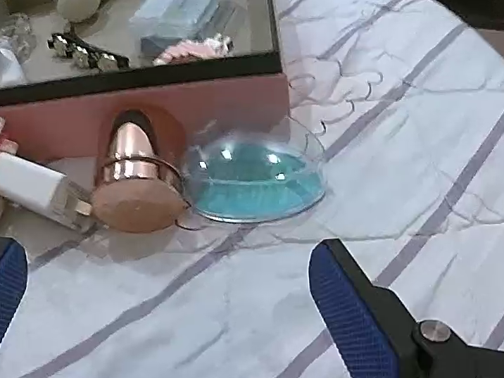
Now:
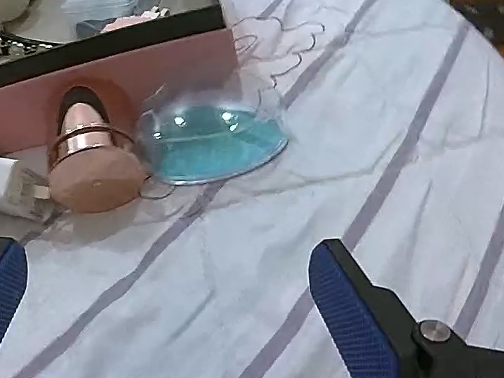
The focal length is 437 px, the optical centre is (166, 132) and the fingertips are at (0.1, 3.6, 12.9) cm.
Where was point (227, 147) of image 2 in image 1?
[267, 191]
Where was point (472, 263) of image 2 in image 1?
[479, 335]
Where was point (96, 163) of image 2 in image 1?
[139, 188]
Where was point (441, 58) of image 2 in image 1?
[491, 125]
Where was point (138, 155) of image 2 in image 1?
[179, 187]
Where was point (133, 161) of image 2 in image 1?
[174, 192]
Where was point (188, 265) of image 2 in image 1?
[210, 298]
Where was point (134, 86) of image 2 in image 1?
[185, 118]
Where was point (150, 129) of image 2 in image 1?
[196, 163]
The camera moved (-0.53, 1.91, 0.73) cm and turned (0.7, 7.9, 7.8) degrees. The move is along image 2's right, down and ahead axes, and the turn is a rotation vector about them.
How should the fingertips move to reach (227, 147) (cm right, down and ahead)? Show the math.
Same point in image 1: (267, 191)
Lens distortion: small
Without the rotation = (267, 191) rotated by (-0.7, -7.9, -7.8) degrees = (213, 185)
Parallax in y = 185 - 147 = 38 px
Pixels from centre = 185 - 132 = 53 px
Depth = (focal length * move down - pixels from centre * move ahead) / parallax = (437 * 1.91 - 53 * 0.73) / 38 = (834.67 - 38.69) / 38 = 795.98 / 38 = 20.9 cm
Right of the camera = (x - centre x) * depth / focal length = (227 - 166) * 20.9 / 437 = 2.9 cm
Down from the camera = (y - centre y) * depth / focal length = (147 - 132) * 20.9 / 437 = 0.7 cm
From the fingertips = (right, down, depth) - fingertips = (2.9, 0.7, 20.9) - (0.1, 3.6, 12.9) = (2.8, -2.9, 8.0) cm
Between the fingers? no
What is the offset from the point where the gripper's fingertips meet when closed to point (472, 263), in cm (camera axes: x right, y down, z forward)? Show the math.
Same point in image 1: (479, 335)
Lens distortion: too large to triangulate
Depth: about 13.7 cm
Right of the camera: about 12.3 cm
Down from the camera: about 5.2 cm
From the fingertips = (right, down, depth) - fingertips = (12.3, 5.2, 13.7) - (0.1, 3.6, 12.9) = (12.2, 1.6, 0.8) cm
Between the fingers? no
